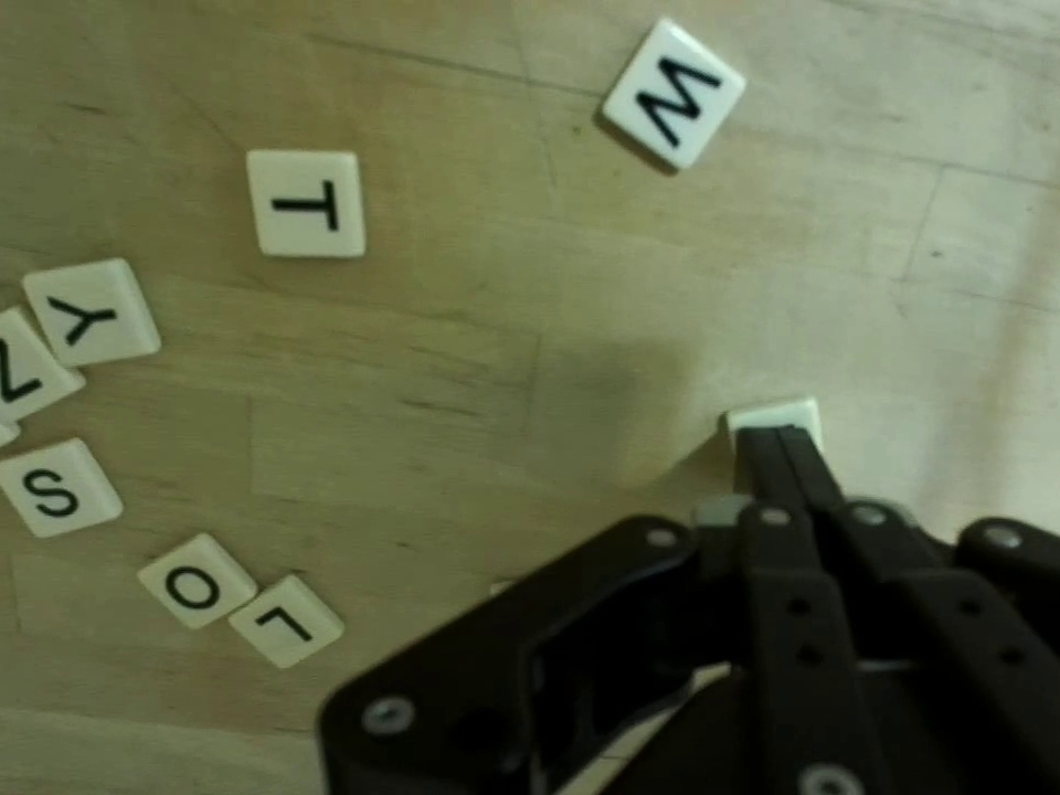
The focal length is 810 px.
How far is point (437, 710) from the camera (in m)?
0.086
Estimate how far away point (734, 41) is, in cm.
14.2
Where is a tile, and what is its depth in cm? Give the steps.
Position in the image: (55, 484)
Endpoints: (12, 503), (105, 476)
Apparent size = √((105 - 12)² + (503 - 476)²) = 97 px
True size ≈ 2.0 cm
Distance from the camera = focal length · true size / apparent size = 810 · 2.0 / 97 = 16.7 cm
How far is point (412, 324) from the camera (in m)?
0.161
